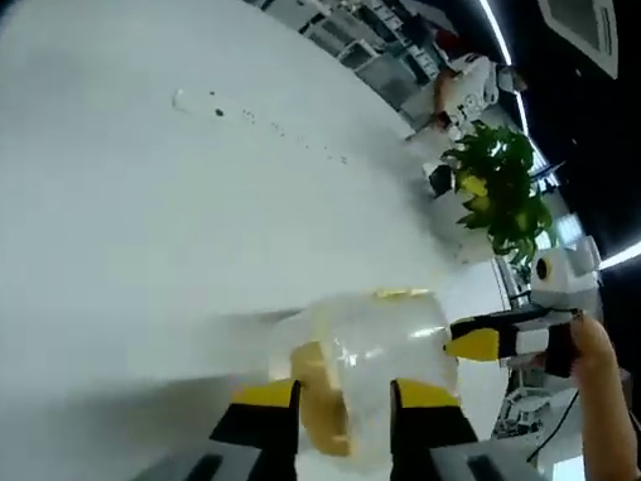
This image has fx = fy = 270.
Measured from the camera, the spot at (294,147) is 32 cm away.
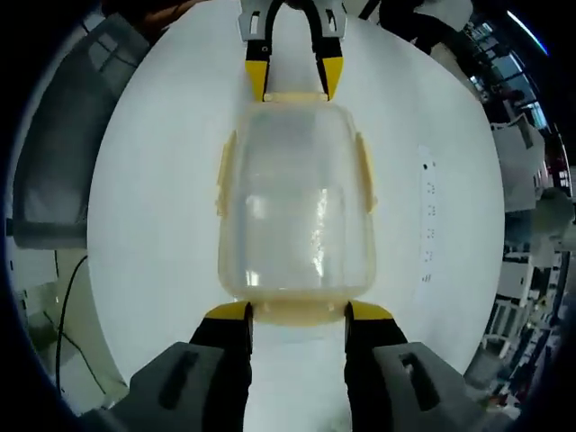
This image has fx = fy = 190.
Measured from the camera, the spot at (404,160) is 27 cm away.
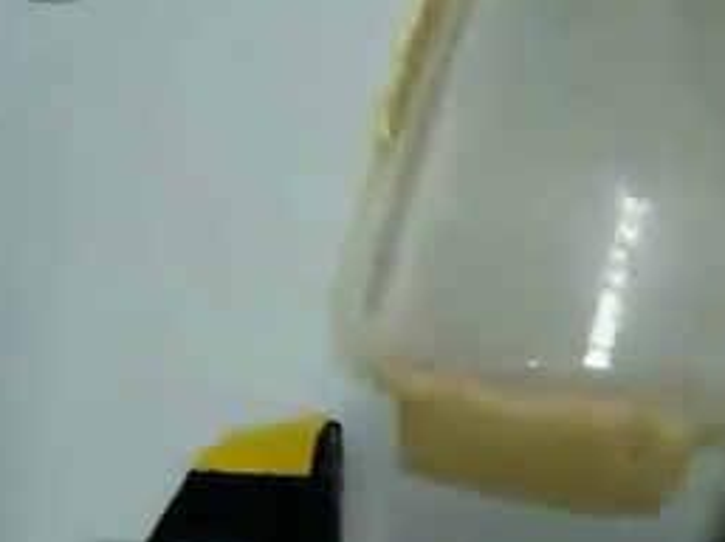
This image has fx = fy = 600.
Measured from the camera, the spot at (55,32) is 24 cm away.
